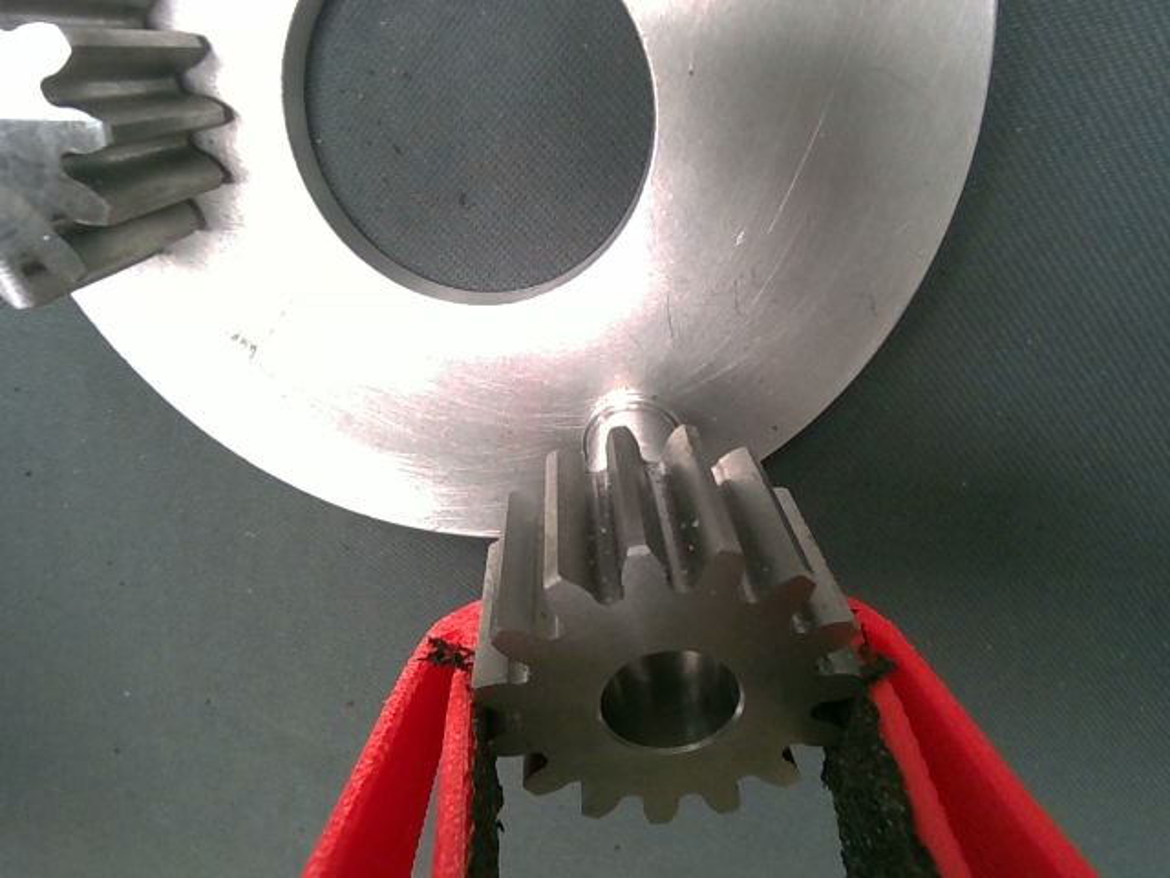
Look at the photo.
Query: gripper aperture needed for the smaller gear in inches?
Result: 1.9
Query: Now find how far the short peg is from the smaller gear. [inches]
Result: 1.2
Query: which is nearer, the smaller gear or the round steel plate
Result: smaller gear
